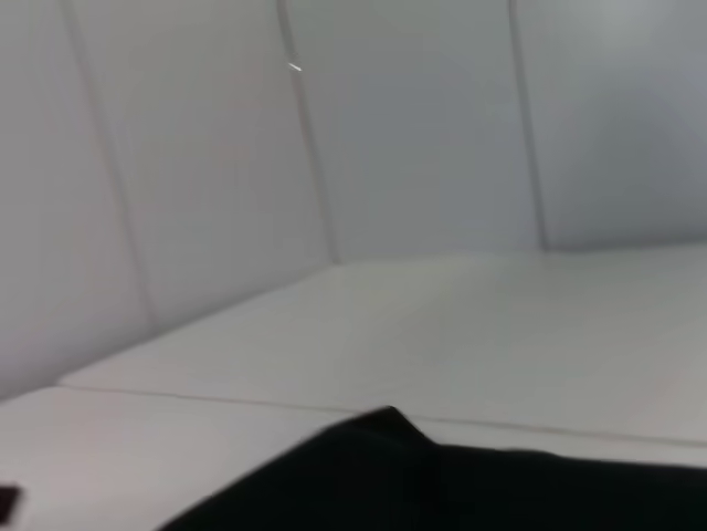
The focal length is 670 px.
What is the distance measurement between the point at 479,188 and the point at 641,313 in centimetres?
43.1

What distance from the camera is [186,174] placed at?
1001 millimetres

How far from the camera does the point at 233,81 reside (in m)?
1.074

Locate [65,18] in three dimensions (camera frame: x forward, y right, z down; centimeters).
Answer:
(86.8, -37.8, -32.0)

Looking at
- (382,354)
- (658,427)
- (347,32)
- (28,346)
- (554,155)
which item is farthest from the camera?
(347,32)

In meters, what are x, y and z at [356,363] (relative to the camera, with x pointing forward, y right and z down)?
(0.692, -0.004, 0.099)

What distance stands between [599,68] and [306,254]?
557 millimetres

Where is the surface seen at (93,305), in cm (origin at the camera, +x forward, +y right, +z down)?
(88.5, -35.0, 5.0)

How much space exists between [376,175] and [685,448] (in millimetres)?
849

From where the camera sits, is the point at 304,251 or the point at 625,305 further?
the point at 304,251

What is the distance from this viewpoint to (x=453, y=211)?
112.3 cm

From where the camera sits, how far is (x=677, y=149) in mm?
908

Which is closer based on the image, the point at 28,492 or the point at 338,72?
the point at 28,492

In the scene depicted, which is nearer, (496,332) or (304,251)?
(496,332)

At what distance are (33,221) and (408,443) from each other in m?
0.591

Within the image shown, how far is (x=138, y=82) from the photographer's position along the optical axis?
3.101 feet

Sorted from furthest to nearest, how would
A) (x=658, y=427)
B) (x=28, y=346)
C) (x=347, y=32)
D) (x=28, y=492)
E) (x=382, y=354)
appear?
(x=347, y=32), (x=28, y=346), (x=382, y=354), (x=28, y=492), (x=658, y=427)

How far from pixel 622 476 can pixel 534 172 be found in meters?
0.700

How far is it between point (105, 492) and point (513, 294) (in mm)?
564

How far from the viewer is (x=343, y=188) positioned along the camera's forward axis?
1243 mm

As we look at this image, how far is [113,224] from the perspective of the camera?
909mm

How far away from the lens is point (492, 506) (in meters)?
0.378

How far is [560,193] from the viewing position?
3.319 ft
